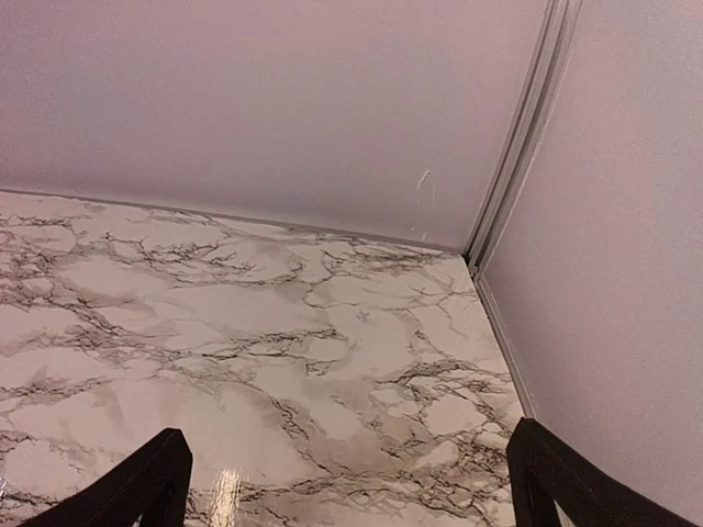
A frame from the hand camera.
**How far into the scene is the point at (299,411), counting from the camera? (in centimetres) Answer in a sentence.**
From the lens, the point at (299,411) is about 27.5 cm away.

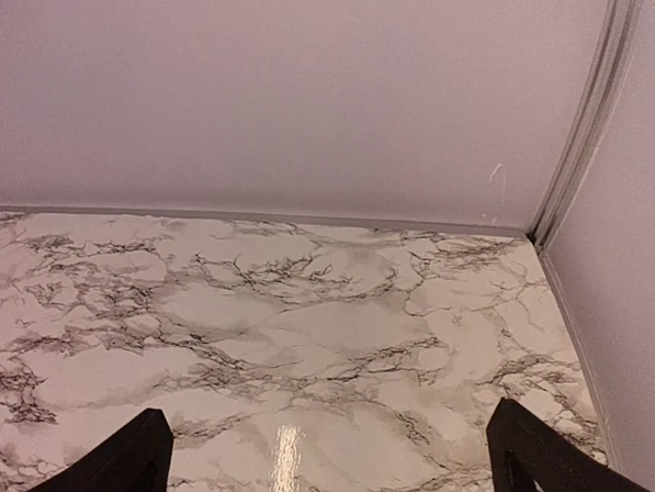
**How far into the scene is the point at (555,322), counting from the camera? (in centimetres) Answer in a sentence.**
From the lens, the point at (555,322) is about 40.1 cm away.

